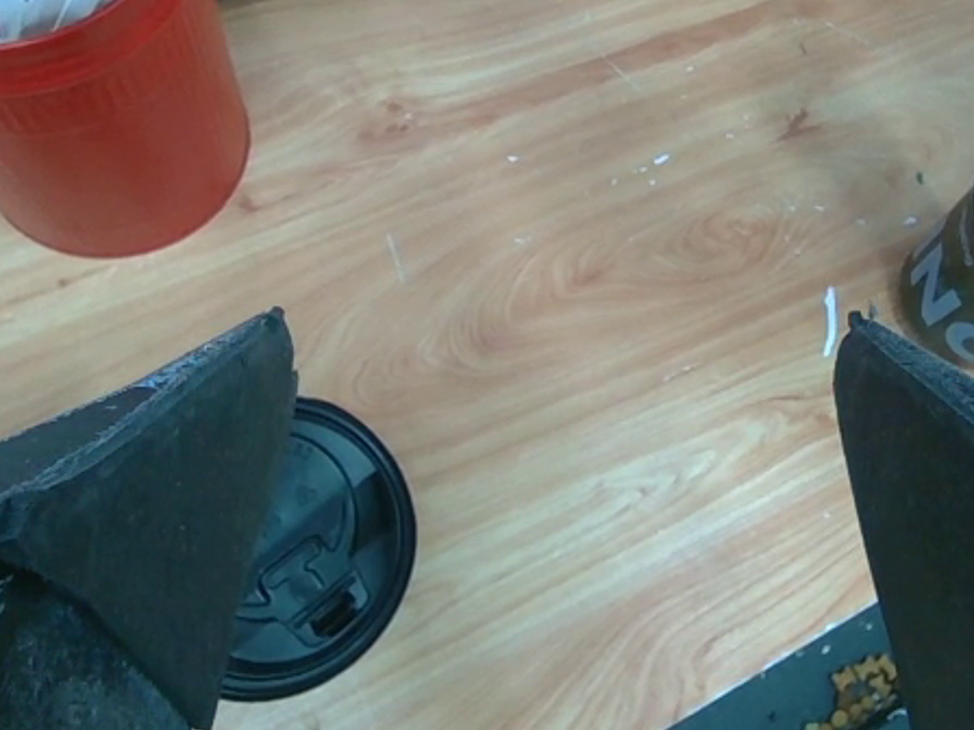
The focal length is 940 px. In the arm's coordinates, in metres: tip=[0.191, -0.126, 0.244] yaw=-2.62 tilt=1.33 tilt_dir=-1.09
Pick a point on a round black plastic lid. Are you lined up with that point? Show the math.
Round black plastic lid: pixel (335, 548)
Going straight down, the gripper lands at: (465, 526)
Offset right in the image ~ -0.043 m
Offset up in the image ~ -0.015 m
Image right, in the arm's axes = (cos(yaw), sin(yaw)) = (cos(-2.62), sin(-2.62)) = (-0.867, -0.498)
Image up, in the arm's axes = (-sin(yaw), cos(yaw)) = (0.498, -0.867)
Move = offset right * image right + offset up * image up = -0.043 * (-0.867, -0.498) + (-0.015) * (0.498, -0.867) = (0.030, 0.034) m
Goal = tip + move = (0.191, -0.126) + (0.030, 0.034) = (0.221, -0.092) m
Length of the move = sqrt(0.030**2 + 0.034**2) = 0.045 m
Lined up (within 0.02 m)? 0.045 >= 0.02, so no
